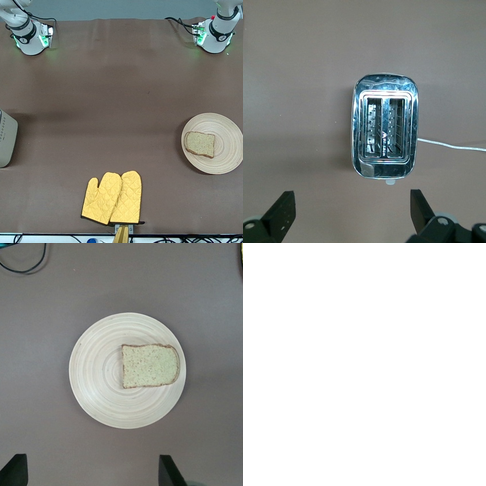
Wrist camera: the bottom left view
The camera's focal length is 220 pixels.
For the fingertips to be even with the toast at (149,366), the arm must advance 0.412 metres.
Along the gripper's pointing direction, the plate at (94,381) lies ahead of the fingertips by 0.441 metres.
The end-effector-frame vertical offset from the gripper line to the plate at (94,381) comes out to 0.030 metres up.
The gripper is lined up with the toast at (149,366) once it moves 0.118 metres to the right and 0.070 metres up.
